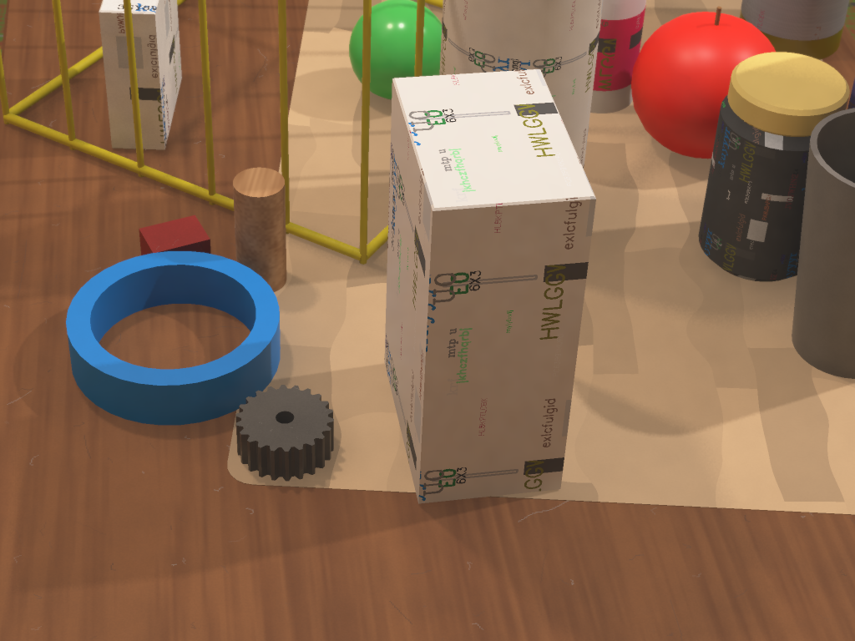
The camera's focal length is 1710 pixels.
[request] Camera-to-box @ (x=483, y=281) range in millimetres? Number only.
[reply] 659
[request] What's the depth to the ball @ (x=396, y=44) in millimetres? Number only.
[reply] 940
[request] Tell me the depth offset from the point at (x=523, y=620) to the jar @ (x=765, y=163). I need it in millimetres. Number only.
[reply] 126
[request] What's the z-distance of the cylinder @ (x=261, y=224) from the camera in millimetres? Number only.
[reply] 812
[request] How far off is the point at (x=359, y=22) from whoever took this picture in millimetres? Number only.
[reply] 957
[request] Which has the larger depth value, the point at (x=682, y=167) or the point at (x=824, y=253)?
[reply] point at (x=682, y=167)
